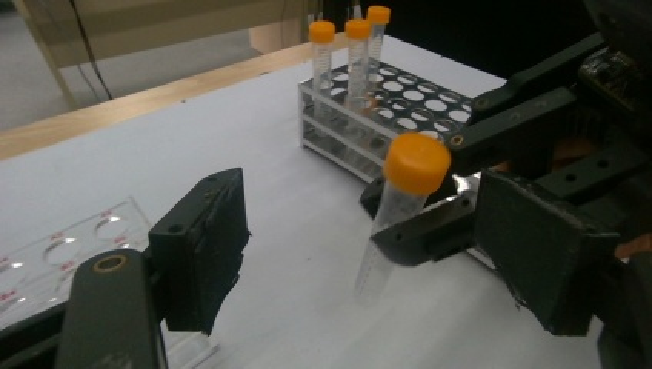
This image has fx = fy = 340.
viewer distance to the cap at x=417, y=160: 4 in
